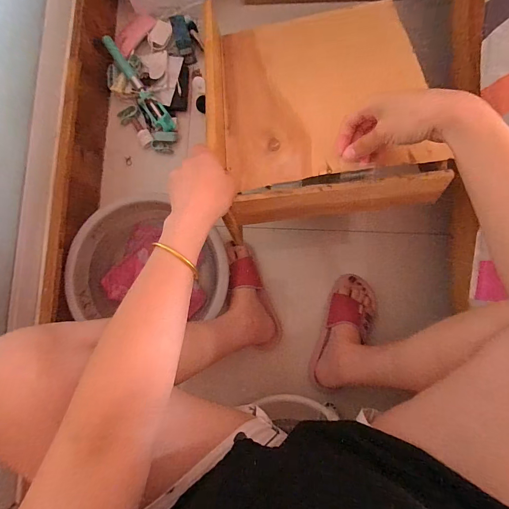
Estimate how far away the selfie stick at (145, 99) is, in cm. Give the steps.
Edges: (110, 36), (163, 152)
True span ≈ 29.6 cm
Apparent span = √((163 - 110)² + (152 - 36)²) = 128 px
Focal length ≈ 320 px
Distance = focal length · true span / apparent span = 320 · 29.6 / 128 = 74.0 cm
